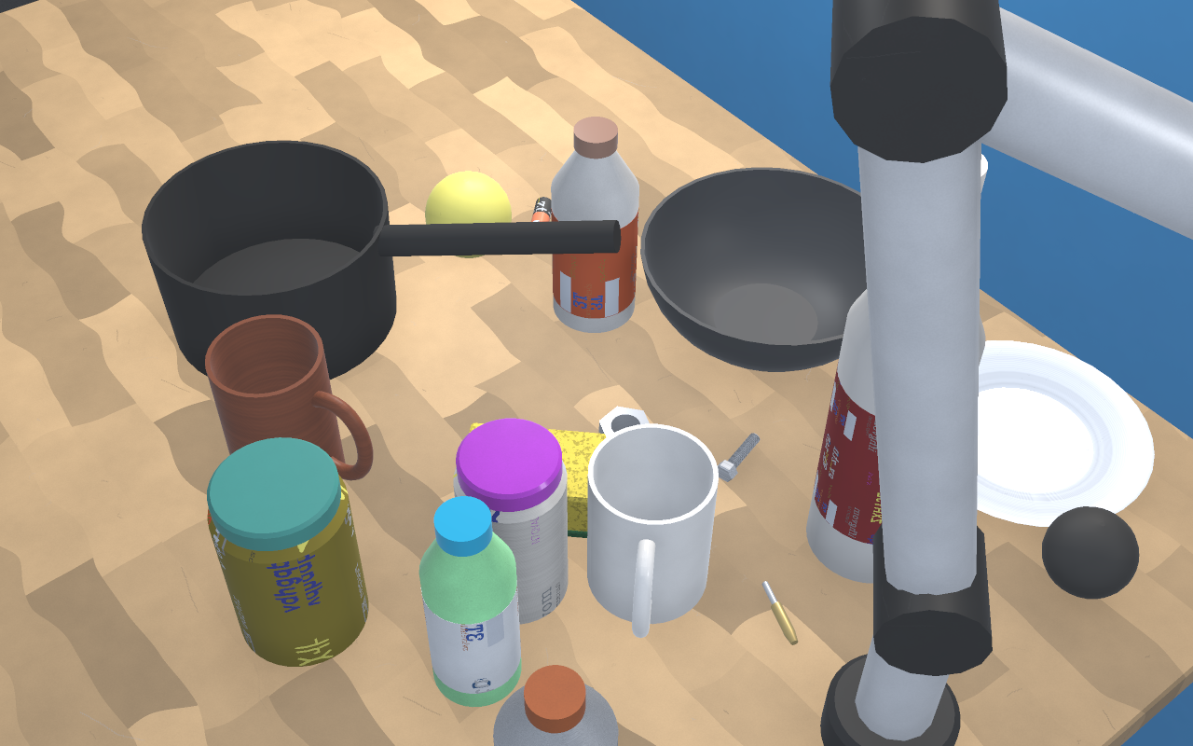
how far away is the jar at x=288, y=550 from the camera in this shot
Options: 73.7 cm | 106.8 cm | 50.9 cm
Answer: 73.7 cm
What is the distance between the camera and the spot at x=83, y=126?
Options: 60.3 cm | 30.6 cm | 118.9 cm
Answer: 118.9 cm
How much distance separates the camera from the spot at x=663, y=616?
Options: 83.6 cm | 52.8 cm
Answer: 83.6 cm
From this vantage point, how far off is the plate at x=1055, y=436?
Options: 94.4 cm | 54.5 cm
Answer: 94.4 cm
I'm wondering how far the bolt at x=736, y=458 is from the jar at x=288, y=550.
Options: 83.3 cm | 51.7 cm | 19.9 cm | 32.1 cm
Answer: 32.1 cm
